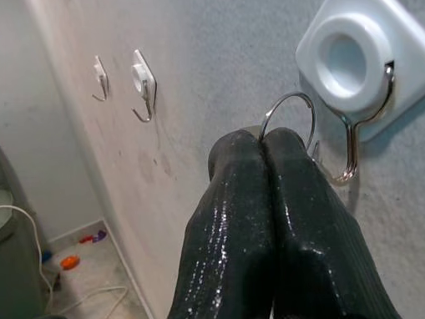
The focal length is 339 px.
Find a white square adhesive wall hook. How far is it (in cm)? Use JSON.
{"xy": [371, 58], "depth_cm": 9.1}
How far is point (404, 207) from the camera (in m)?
0.108
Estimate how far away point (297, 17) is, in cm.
11.9
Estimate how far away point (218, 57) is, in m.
0.180
